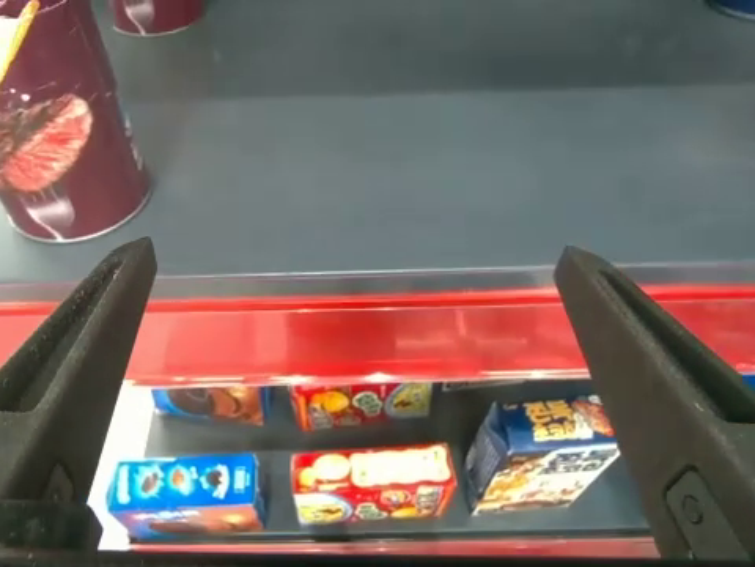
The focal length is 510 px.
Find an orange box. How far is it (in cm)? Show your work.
Pixel: (362, 485)
Opposite edges: (293, 489), (455, 479)
Size in the image = √((455 - 293)² + (489 - 479)²) = 162 px
Actual size ≈ 15.1 cm
Depth = focal length · actual size / size in the image = 510 · 15.1 / 162 = 47.5 cm
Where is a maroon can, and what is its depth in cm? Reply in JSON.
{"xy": [11, 52], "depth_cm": 17.2}
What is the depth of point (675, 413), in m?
0.083
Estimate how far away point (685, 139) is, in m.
0.265
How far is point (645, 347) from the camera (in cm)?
9.2
